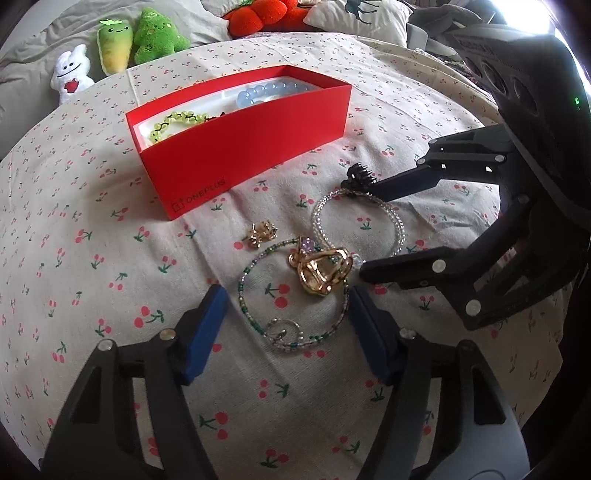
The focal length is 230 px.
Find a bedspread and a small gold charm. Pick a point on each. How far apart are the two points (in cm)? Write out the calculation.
Bedspread: at (95, 264), depth ≈ 11.1 cm
Small gold charm: at (323, 268), depth ≈ 12.2 cm
Difference in the image plane ≈ 14.8 cm
Depth difference = 12.2 − 11.1 = 1.1 cm
Distance = √(difference in the image plane² + depth difference²) = √(14.8² + 1.1²) = 14.8 cm
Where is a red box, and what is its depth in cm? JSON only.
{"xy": [195, 164], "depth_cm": 12.6}
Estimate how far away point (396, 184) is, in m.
0.144
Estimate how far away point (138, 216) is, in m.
0.136
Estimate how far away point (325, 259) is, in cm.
12.4
